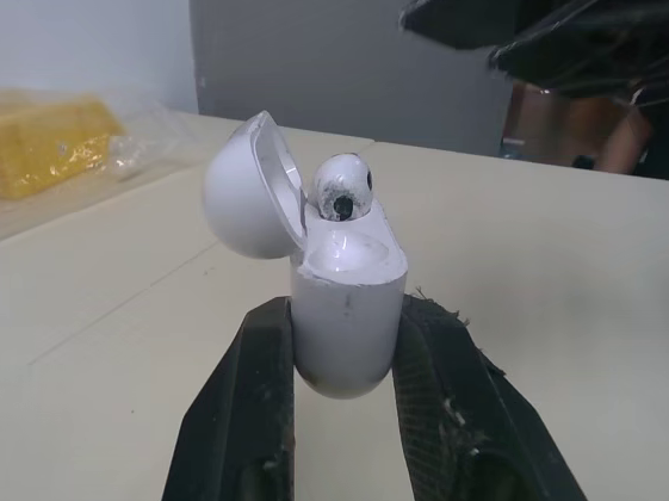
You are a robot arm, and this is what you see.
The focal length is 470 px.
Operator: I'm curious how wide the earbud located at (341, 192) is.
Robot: 1.0 centimeters.
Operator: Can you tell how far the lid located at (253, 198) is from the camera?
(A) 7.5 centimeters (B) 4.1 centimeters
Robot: A
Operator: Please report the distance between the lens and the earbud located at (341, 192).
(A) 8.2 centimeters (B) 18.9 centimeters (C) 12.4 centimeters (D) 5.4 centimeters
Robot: A
